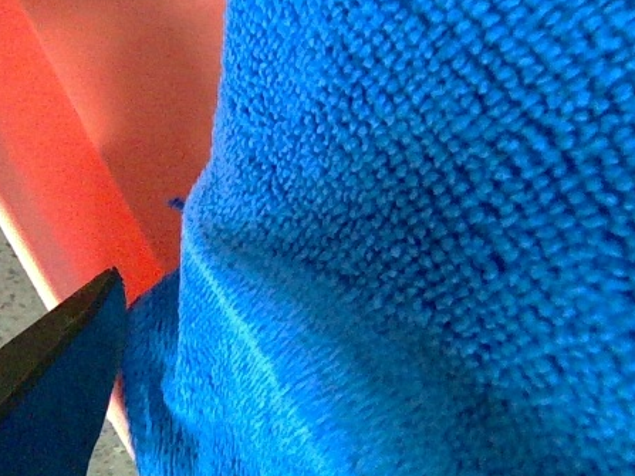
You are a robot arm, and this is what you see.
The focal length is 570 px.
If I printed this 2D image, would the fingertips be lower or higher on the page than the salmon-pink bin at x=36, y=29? lower
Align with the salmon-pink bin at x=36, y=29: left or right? left
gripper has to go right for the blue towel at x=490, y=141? yes
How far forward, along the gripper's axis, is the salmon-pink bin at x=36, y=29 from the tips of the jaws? roughly 6.5 in
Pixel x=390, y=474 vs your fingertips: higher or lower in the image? lower
